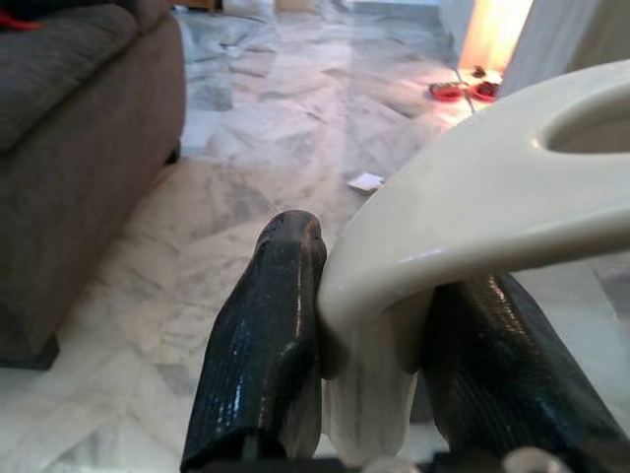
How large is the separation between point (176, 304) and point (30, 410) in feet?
1.09

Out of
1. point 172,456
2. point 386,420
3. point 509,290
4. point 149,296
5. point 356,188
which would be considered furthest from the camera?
point 356,188

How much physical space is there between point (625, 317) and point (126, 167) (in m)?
1.23

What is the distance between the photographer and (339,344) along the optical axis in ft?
0.22

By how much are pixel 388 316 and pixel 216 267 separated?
1002mm

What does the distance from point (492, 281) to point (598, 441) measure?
3.1 cm

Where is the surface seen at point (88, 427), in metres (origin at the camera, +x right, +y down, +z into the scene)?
(-0.429, 0.367, 0.761)

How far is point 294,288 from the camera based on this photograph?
0.06 meters

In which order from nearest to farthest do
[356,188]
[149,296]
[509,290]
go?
1. [509,290]
2. [149,296]
3. [356,188]

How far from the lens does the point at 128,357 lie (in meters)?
0.85

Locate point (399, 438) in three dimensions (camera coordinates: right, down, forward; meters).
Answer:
(0.021, 0.050, 0.097)

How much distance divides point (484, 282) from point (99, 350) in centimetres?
96.1

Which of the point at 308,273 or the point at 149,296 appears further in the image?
the point at 149,296

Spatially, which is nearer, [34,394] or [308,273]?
[308,273]

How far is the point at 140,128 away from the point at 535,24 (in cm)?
120.4

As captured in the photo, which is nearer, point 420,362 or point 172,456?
point 420,362

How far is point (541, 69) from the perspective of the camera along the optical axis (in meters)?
1.17

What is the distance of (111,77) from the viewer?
846mm

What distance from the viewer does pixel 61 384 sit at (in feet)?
2.67

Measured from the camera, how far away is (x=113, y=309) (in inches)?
36.34

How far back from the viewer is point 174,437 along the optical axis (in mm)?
749

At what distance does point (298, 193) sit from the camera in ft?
4.16

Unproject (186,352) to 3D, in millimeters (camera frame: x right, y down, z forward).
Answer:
(-274, 255, 861)
